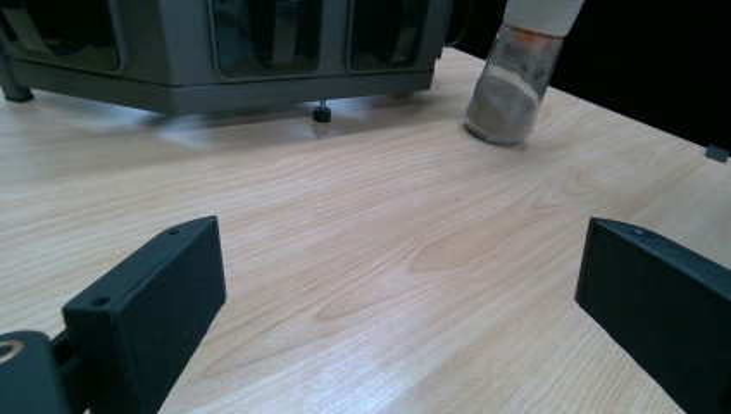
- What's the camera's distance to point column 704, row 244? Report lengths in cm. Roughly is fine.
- About 26 cm from the camera.
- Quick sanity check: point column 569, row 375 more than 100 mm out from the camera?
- Yes.
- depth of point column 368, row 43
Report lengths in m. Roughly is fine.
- That's 0.31 m.
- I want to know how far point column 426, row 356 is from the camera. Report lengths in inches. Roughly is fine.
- The depth is 6 in.
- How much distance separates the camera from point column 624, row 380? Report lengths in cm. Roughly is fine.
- Approximately 16 cm.
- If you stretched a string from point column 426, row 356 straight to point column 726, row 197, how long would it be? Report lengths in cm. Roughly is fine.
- roughly 36 cm
